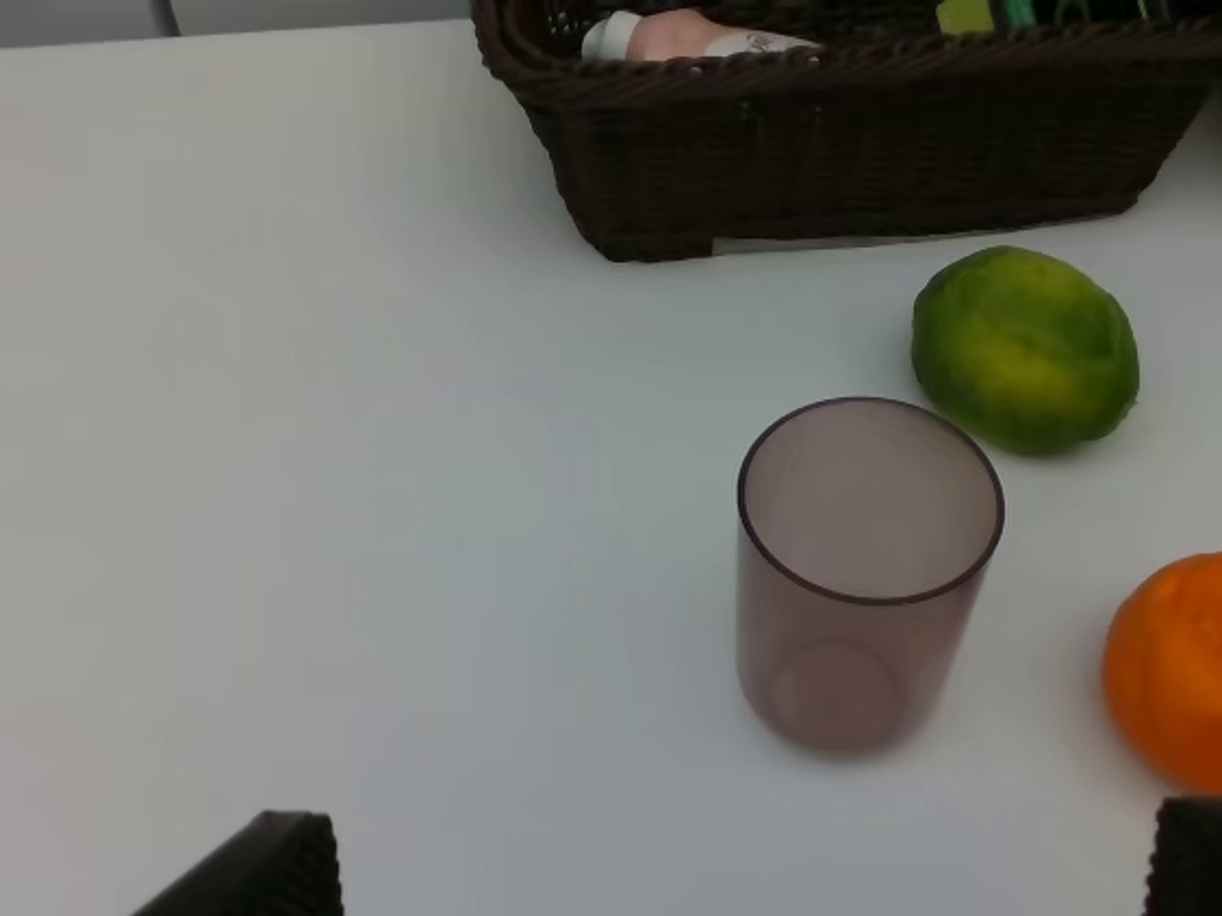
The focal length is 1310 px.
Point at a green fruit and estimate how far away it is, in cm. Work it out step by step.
Position in the image: (1025, 352)
Opposite edges: (932, 282), (1119, 422)
Size in the image = √((1119 - 932)² + (422 - 282)²) = 234 px
Real size ≈ 7.9 cm
Depth = focal length · real size / size in the image = 1310 · 7.9 / 234 = 44.2 cm
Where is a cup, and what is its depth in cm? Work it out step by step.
Position in the image: (871, 500)
Opposite edges: (871, 398), (871, 747)
Size in the image = 747 - 398 = 349 px
Real size ≈ 10.0 cm
Depth = focal length · real size / size in the image = 1310 · 10.0 / 349 = 37.5 cm
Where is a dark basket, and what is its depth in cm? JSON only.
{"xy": [904, 129], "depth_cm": 47.2}
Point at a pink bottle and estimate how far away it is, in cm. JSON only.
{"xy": [673, 33], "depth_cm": 51.3}
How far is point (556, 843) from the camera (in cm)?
37.0
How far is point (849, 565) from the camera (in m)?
0.363
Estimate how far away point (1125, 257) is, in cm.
53.0
